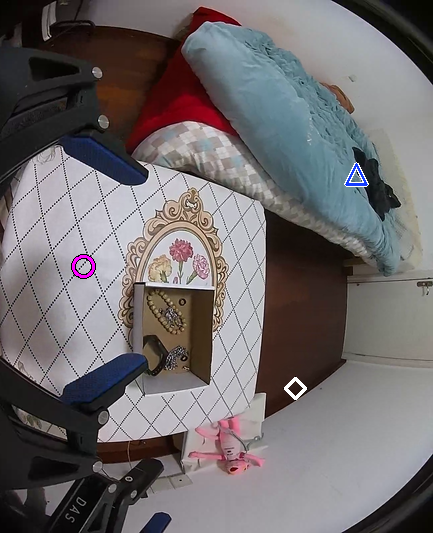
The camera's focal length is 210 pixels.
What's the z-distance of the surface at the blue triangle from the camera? around 890 millimetres
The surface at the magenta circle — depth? around 290 millimetres
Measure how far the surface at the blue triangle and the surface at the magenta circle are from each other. around 1376 millimetres
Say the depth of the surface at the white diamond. around 1295 millimetres
